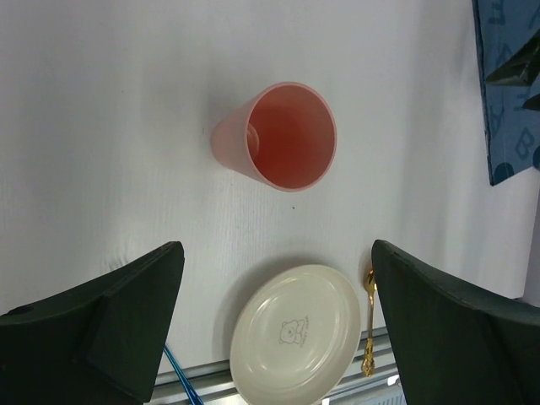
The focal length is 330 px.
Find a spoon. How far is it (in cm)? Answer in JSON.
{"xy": [368, 366], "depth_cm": 52.3}
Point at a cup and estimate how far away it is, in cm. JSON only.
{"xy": [276, 139], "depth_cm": 36.0}
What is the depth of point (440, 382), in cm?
8.5
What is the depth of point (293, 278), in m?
0.435
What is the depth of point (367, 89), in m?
0.451
